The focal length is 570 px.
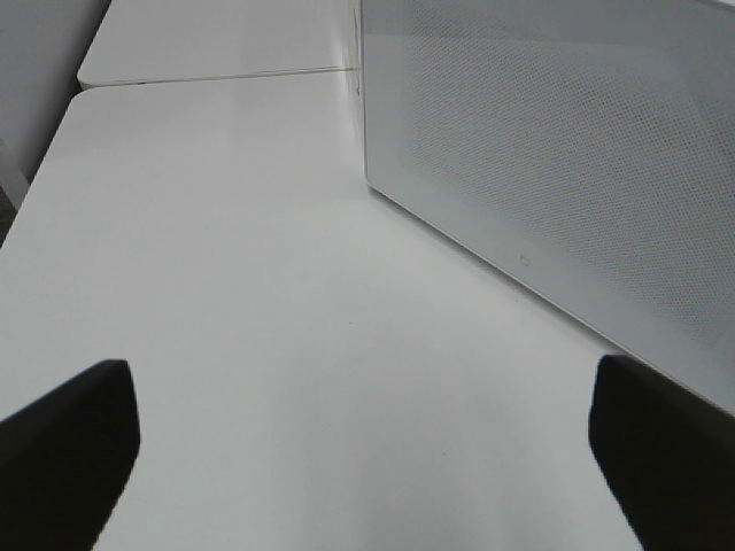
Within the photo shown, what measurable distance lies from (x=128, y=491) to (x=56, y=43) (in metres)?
0.586

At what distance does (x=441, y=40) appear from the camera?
0.382 metres

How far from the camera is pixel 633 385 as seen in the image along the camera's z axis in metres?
0.106

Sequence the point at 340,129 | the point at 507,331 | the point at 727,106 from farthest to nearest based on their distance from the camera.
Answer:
the point at 340,129 > the point at 507,331 > the point at 727,106

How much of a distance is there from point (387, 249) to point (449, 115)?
0.440 ft

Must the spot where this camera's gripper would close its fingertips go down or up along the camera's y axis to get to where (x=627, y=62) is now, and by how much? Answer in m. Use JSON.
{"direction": "up", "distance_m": 0.129}

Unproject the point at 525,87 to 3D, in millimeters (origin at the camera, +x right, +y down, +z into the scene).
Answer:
(99, -101, 351)

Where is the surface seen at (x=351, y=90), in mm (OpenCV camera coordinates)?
(-16, -191, 672)

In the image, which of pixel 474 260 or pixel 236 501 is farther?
pixel 474 260

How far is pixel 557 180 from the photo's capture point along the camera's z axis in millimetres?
371

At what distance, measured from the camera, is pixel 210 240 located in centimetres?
51.2

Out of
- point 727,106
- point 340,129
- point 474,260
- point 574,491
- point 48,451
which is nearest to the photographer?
point 48,451

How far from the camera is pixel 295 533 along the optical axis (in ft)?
1.119

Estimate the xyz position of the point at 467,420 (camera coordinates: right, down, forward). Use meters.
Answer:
(0.070, 0.115, 0.385)

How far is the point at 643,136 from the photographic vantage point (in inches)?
12.23

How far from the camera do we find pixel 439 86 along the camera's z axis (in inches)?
15.97

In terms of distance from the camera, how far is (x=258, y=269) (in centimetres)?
48.6

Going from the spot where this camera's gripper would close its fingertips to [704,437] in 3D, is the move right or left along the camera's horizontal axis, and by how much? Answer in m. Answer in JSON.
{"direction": "right", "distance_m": 0.051}

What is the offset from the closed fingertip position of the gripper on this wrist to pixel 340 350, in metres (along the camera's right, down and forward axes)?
(-0.019, 0.044, 0.306)

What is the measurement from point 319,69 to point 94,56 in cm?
30.4

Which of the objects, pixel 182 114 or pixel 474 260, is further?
pixel 182 114

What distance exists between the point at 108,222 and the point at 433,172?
0.307 meters

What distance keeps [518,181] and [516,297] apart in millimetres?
104

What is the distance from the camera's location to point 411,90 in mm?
430

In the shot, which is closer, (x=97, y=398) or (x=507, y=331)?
(x=97, y=398)

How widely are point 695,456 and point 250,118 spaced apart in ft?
1.998

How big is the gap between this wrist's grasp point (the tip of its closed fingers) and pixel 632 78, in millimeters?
257
